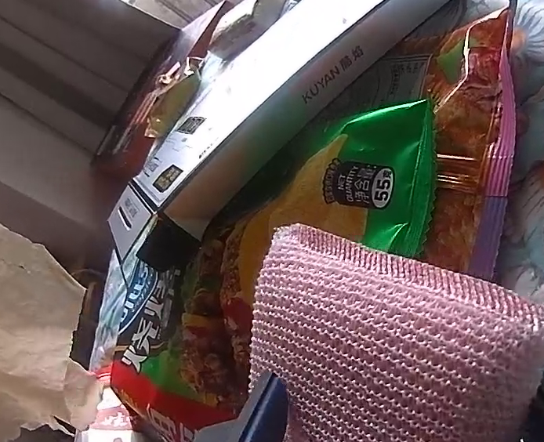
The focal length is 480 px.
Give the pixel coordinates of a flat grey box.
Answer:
(315, 74)

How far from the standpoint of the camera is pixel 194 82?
19.08 inches

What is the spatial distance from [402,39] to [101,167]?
3.980 ft

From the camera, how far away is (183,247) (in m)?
0.195

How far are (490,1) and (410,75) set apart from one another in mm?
54

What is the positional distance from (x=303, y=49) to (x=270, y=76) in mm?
19

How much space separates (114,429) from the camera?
240mm

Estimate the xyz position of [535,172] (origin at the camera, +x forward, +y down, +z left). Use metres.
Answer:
(0.144, -0.018, -0.087)

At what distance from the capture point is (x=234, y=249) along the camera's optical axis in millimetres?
185

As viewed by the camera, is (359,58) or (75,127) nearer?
(359,58)

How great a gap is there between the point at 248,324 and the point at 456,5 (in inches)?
7.17

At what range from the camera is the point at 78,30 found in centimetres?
130.7

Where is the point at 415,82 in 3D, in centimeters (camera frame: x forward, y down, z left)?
(19.8, -6.1, -6.0)

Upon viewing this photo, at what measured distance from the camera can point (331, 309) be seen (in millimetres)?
110

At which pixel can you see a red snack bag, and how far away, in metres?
(464, 112), 0.161 metres

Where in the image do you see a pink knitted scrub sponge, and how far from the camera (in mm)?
[394,396], 93 mm

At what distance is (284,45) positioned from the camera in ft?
0.728

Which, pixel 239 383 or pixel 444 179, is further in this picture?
pixel 239 383

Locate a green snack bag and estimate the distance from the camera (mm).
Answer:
[378, 184], 168 mm

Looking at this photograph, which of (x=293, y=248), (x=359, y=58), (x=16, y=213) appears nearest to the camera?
(x=293, y=248)

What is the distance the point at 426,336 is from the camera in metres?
0.093
